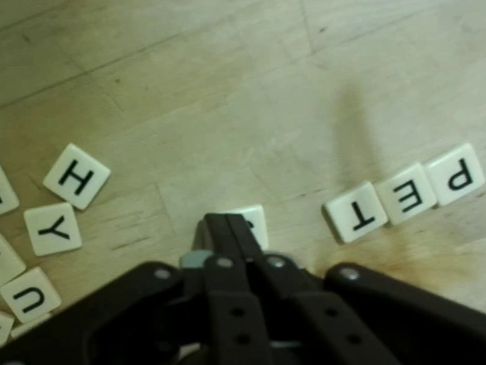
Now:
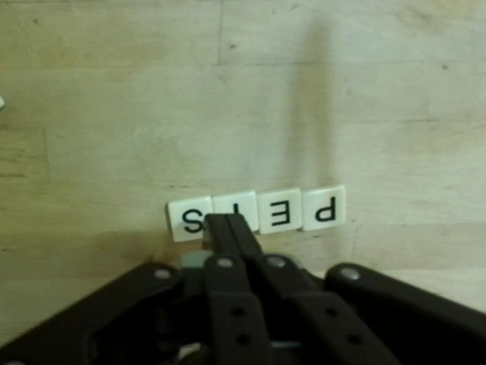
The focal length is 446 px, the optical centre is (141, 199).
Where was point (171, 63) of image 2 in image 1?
[263, 71]
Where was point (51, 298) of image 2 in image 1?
hidden
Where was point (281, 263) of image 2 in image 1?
on the gripper
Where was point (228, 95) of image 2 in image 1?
[333, 80]
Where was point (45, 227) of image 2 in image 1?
hidden
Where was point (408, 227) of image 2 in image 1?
out of view
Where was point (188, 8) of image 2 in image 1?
[264, 10]
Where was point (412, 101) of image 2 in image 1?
out of view
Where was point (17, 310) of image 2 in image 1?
out of view
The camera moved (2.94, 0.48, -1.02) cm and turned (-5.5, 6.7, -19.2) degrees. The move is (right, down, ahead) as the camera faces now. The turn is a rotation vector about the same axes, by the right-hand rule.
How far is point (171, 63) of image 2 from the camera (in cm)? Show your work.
Match in image 1: (263, 71)
Lens distortion: small
With the camera's turn undone = (263, 71) rotated by (5.5, -6.7, 19.2) degrees = (254, 68)
Shift in x = 254 - 171 = 83 px
Pixels from centre = 254 - 141 = 113 px
Depth = (focal length · move right - pixels from centre · move ahead) / shift = (446 · 2.94 - 113 · (-1.02)) / 83 = (1311.24 - (-115.26)) / 83 = 1426.5 / 83 = 17.2 cm
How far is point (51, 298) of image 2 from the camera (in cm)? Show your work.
Match in image 1: hidden, so can't triangulate
Estimated depth ≈ 21.0 cm
